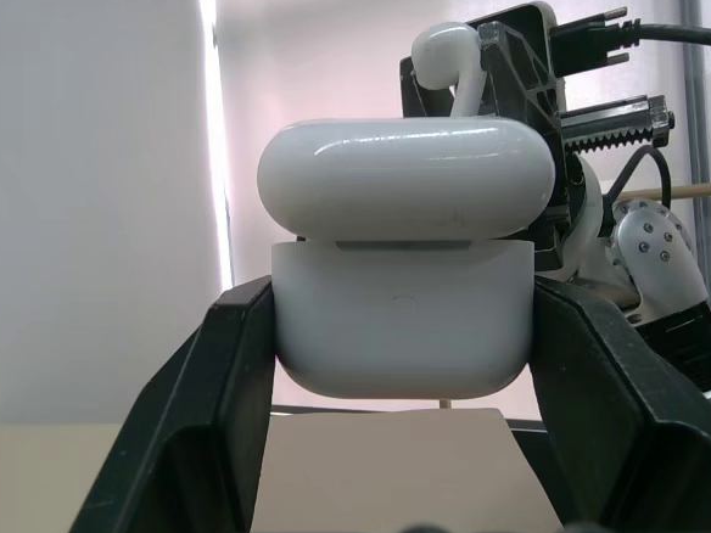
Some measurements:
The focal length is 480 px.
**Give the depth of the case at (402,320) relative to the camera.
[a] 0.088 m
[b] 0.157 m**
a

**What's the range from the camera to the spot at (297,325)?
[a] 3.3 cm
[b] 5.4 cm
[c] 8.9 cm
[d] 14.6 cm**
c

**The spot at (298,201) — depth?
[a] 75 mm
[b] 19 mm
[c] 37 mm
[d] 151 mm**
a

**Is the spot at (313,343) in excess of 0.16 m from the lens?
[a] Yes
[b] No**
b

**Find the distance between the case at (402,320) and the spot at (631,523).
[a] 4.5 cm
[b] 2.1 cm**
a

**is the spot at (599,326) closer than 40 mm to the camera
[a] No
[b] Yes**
a

